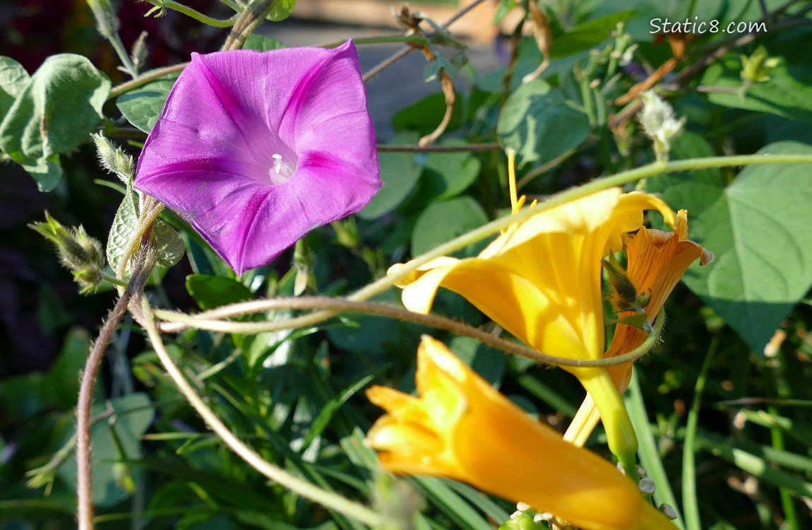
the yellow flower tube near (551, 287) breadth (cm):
6.2
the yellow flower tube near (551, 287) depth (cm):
22.5
